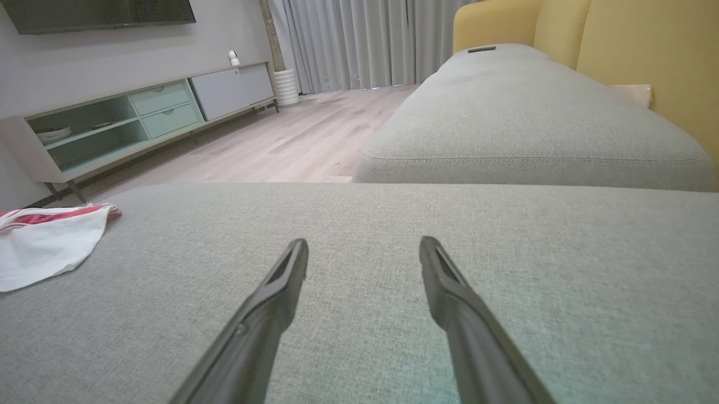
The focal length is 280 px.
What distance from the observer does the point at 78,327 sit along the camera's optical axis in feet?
0.579

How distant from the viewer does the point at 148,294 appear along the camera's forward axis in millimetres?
193

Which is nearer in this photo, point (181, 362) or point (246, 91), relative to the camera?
point (181, 362)

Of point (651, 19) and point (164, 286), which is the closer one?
point (164, 286)

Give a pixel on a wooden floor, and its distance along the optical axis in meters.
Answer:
(292, 141), 1.905 meters

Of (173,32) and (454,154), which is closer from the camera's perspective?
(454,154)

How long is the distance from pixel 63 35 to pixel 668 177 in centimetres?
275.5

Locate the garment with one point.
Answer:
(45, 247)

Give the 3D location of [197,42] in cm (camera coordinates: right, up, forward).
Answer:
(-145.0, 162.5, 240.1)

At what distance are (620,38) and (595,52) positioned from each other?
0.687ft

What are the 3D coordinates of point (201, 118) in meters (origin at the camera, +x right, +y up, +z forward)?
(-1.233, 0.826, 2.132)

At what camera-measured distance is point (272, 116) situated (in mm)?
2839

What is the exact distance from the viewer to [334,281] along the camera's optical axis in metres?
0.175

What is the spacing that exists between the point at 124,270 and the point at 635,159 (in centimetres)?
60.9

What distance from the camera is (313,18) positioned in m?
3.306

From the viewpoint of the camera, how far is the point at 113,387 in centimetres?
13.6

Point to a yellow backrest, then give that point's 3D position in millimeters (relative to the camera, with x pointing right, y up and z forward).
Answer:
(646,67), at (658, 362, 598)

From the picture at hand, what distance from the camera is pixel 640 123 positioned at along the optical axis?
41.7 centimetres

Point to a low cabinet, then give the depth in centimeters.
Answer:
(113, 123), 160.3 centimeters

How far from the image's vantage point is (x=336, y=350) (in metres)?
0.135

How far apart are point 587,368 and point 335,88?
4.067m
